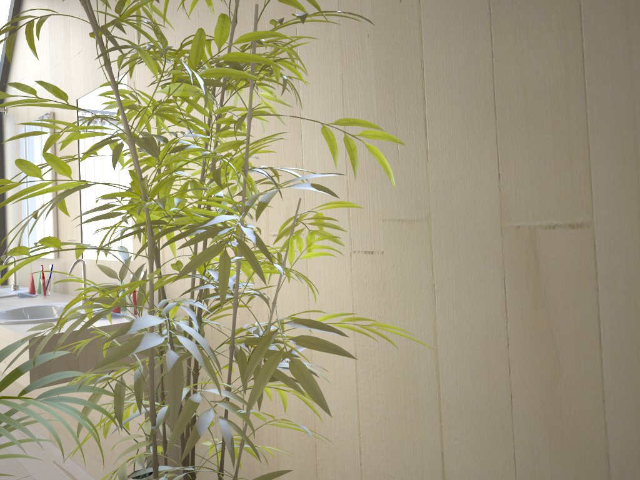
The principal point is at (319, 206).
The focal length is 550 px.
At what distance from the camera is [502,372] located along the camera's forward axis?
1.16 m

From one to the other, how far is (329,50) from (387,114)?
11.5 inches

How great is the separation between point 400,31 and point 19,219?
11.4ft

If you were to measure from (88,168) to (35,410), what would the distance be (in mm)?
1474

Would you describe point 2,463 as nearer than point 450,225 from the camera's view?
No

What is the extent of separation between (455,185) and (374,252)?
0.97 feet

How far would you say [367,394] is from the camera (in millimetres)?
1441

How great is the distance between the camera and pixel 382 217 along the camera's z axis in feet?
4.58

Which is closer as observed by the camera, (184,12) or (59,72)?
(184,12)

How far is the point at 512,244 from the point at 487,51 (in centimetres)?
41

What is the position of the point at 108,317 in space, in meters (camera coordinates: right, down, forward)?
(-0.48, 0.25, 1.25)

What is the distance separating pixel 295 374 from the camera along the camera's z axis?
82cm

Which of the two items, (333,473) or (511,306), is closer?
(511,306)

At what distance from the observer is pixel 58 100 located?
10.6 feet

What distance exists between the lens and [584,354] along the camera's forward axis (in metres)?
1.03

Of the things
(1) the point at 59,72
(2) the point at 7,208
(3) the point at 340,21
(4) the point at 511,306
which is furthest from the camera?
(2) the point at 7,208

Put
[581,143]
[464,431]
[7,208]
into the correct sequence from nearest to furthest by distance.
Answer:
[581,143], [464,431], [7,208]

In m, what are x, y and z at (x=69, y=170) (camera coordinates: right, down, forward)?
(-0.41, -0.06, 0.91)

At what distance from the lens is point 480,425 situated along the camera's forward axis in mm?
1196

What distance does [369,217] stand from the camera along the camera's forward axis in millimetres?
1428

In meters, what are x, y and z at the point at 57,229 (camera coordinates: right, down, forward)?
(-1.55, 0.13, 3.26)

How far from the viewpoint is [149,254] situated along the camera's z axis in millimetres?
924

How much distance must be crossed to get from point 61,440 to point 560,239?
9.12 feet
